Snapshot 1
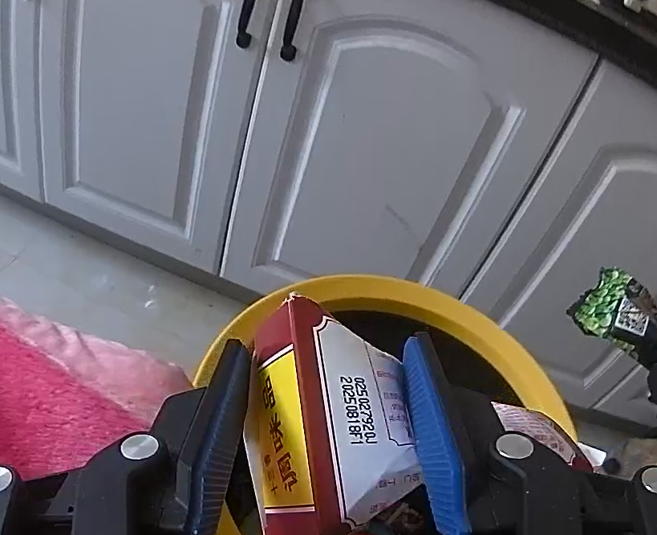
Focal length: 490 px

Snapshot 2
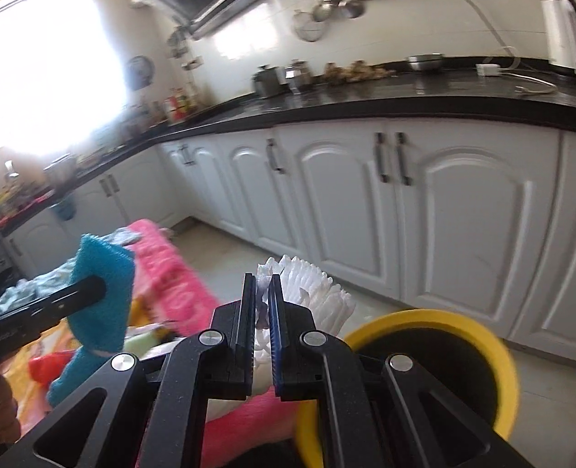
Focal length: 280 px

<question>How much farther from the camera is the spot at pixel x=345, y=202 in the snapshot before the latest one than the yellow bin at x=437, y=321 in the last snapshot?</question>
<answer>37.7 cm</answer>
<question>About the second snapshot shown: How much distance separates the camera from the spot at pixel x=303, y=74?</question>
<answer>100.0 cm</answer>
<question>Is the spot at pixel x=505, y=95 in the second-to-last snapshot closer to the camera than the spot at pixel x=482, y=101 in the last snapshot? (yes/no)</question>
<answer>no</answer>
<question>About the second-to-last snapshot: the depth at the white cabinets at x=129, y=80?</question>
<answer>65.9 cm</answer>
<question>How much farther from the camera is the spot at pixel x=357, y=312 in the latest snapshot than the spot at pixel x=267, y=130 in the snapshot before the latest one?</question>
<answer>35.0 cm</answer>
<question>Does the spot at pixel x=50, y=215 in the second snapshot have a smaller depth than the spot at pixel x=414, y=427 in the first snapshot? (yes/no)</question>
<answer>no</answer>
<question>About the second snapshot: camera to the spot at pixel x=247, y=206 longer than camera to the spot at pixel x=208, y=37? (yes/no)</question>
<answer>no</answer>
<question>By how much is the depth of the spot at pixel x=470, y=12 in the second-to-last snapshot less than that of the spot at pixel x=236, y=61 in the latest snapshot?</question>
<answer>101.9 cm</answer>
